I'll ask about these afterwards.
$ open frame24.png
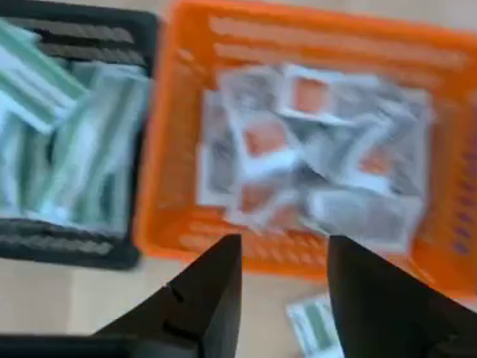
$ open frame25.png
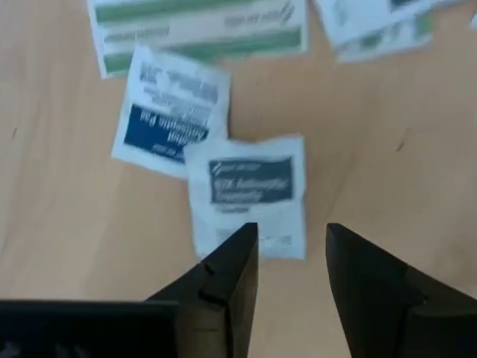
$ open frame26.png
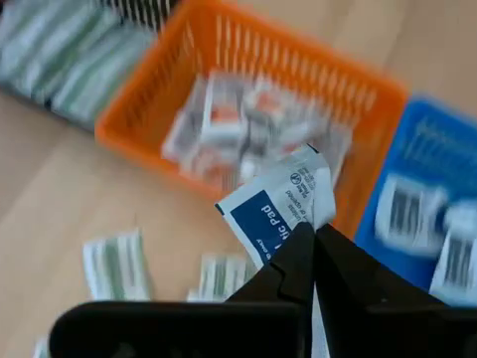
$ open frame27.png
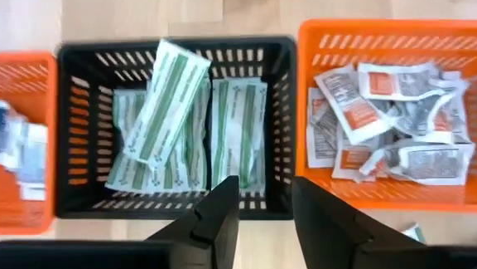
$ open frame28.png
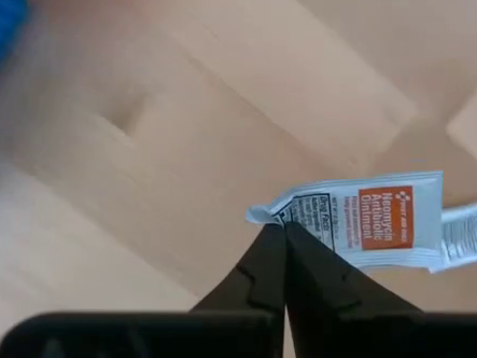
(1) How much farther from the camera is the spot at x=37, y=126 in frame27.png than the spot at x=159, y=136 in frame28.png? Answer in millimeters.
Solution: 39 millimeters
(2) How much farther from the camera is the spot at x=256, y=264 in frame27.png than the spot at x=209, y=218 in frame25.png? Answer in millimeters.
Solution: 62 millimeters
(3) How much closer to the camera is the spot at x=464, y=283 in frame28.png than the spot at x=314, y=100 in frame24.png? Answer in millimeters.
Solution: 46 millimeters
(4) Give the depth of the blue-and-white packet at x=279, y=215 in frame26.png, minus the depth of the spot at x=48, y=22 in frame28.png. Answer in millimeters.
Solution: -44 millimeters
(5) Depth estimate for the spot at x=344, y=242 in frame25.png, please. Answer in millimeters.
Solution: 87 millimeters
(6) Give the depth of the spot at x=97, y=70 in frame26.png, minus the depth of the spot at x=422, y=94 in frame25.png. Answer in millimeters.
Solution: 105 millimeters
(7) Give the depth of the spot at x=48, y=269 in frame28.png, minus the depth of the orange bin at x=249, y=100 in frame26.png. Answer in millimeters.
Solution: -43 millimeters
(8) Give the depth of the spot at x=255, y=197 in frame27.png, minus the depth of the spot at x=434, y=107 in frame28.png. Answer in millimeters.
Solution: 34 millimeters
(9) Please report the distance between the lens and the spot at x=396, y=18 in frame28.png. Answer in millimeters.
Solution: 148 millimeters
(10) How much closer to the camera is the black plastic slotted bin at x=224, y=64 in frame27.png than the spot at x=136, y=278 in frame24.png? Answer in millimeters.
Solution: 43 millimeters
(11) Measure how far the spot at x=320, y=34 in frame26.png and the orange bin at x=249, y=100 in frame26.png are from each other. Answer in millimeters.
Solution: 100 millimeters
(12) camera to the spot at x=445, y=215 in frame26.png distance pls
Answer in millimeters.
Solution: 211 millimeters
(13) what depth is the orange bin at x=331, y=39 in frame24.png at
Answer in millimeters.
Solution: 191 millimeters
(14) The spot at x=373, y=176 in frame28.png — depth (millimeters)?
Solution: 161 millimeters
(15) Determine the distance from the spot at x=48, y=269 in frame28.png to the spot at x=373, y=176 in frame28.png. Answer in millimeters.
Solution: 169 millimeters
